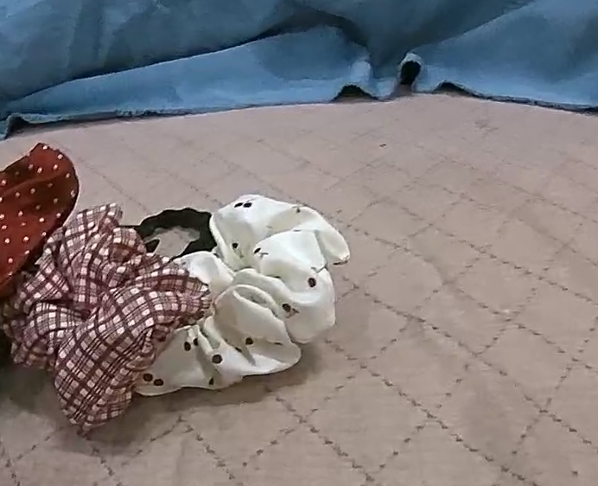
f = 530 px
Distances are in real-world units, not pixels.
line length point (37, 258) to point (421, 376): 15 centimeters
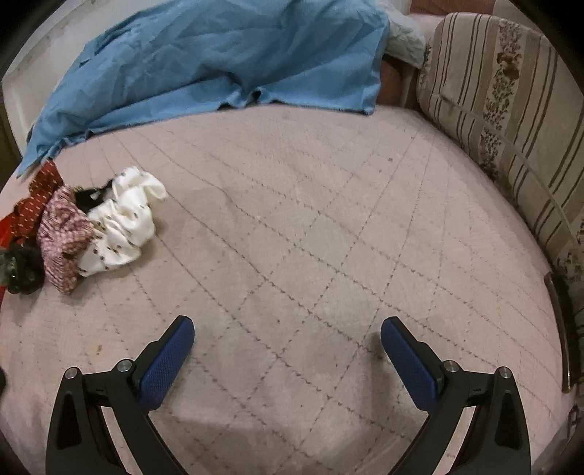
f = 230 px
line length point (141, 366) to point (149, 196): 12 centimeters
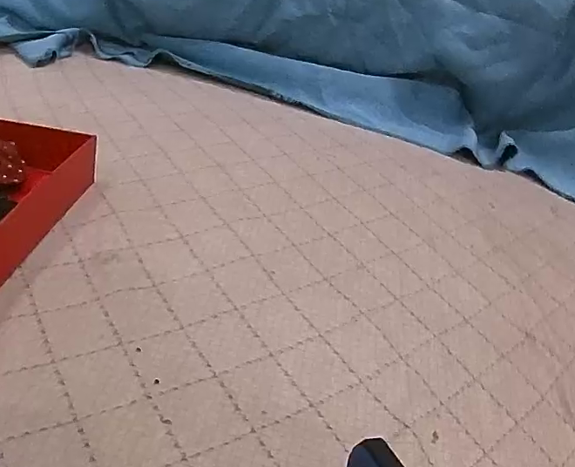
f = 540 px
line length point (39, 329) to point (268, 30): 47 centimeters
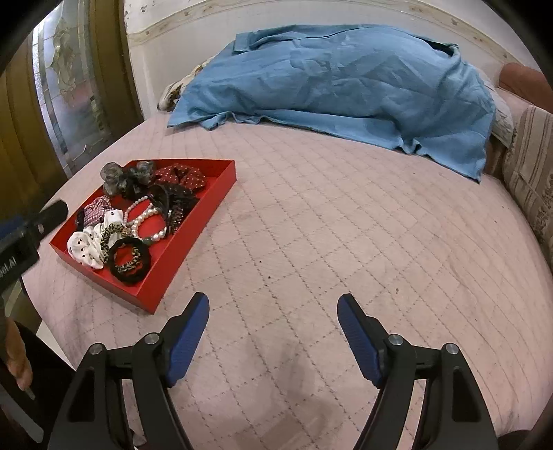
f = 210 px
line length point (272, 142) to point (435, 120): 44 centimeters
